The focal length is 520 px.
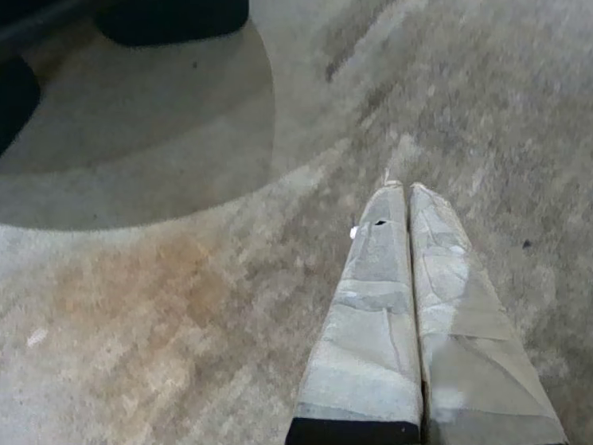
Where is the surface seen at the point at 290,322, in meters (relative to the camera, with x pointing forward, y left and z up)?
(0.702, 0.008, -0.137)

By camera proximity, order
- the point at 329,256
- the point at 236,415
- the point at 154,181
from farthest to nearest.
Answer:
1. the point at 154,181
2. the point at 329,256
3. the point at 236,415

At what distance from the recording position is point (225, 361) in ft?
2.274

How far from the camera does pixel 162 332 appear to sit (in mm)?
721

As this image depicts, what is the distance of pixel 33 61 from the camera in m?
0.937

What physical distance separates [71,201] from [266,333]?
1.212 feet

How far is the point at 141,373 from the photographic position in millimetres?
702

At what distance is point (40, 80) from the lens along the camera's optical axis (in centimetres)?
92.2

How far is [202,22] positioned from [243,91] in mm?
139

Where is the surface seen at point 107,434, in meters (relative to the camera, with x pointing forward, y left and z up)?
(0.677, 0.237, -0.269)

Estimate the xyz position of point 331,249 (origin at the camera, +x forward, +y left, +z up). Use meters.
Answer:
(0.735, -0.051, -0.039)

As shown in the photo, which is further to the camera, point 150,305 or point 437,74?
point 437,74

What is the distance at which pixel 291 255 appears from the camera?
2.428 feet

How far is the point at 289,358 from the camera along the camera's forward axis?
683 millimetres

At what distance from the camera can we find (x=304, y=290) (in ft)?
2.353

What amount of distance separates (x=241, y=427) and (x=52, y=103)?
0.613 m

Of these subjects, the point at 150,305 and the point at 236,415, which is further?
the point at 150,305

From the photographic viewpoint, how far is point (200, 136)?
0.840 metres

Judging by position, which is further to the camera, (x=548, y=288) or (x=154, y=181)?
(x=154, y=181)

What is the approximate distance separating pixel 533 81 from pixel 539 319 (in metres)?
0.402

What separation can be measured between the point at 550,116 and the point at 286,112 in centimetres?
42.5

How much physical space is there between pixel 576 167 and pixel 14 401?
854 millimetres

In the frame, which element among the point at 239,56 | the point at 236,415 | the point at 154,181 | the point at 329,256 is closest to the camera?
the point at 236,415
